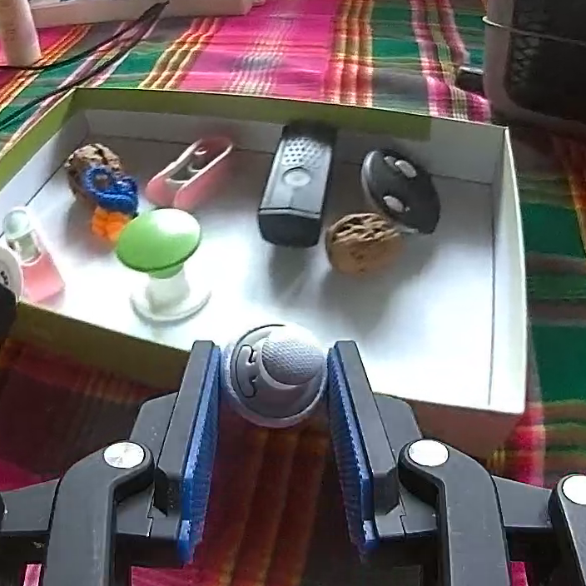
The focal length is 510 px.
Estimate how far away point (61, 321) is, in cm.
16.3
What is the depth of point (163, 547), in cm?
6.5
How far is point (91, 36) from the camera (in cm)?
44.2
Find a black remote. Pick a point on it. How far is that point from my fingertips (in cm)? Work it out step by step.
Where the fingertips would meet: at (271, 369), depth ≈ 12.9 cm
Black remote: at (302, 163), depth ≈ 22.8 cm
Ahead = object depth - fingertip depth = 22.8 - 12.9 = 9.9 cm
Right of the fingertips ≈ 1.5 cm
Down from the fingertips ≈ -6.5 cm
Distance = sqrt(ahead^2 + right^2 + down^2) = sqrt(9.9^2 + 1.5^2 + (-6.5)^2) = 11.9 cm
